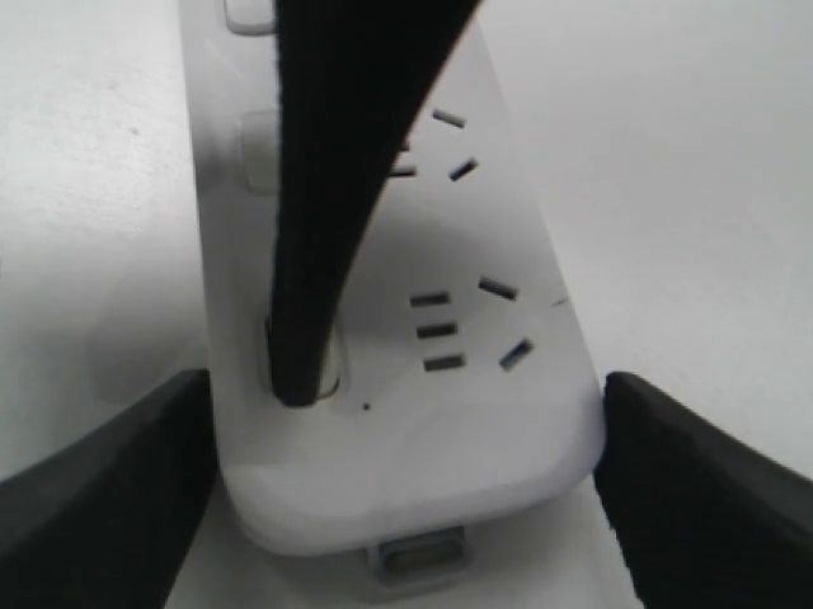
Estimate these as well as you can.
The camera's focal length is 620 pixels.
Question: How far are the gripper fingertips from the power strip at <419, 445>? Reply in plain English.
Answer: The distance separating the power strip at <419, 445> from the fingertips is 1.5 centimetres.

